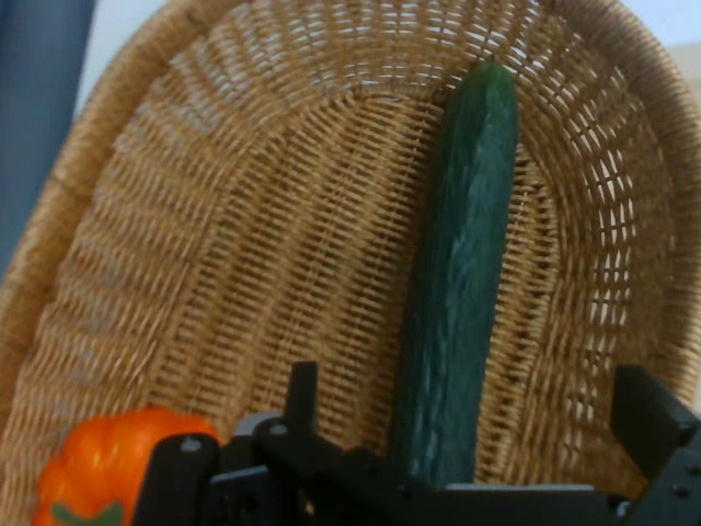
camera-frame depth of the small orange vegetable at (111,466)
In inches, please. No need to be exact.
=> Approx. 10 inches
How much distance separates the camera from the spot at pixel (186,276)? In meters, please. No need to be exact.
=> Approx. 0.33 meters
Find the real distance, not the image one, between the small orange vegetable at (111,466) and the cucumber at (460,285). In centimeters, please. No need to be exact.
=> Approx. 16 centimeters
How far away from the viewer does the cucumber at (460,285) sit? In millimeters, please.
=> Approx. 275 millimeters
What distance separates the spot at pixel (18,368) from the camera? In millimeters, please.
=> Approx. 290 millimeters
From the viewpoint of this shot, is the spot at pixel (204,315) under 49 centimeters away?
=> Yes
